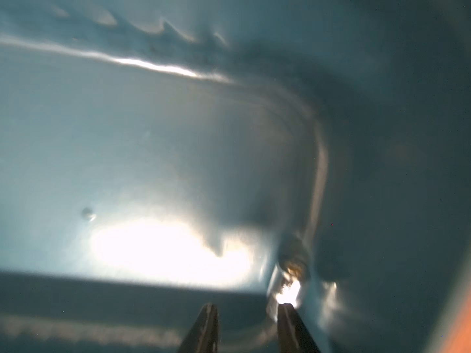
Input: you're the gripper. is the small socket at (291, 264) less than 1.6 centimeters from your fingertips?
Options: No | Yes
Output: No
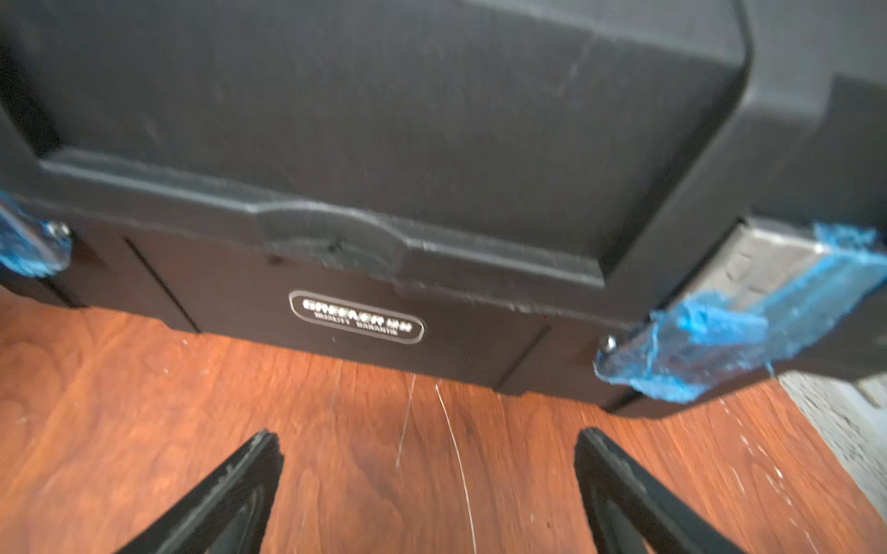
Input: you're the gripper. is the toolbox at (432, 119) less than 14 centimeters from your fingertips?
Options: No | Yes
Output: Yes
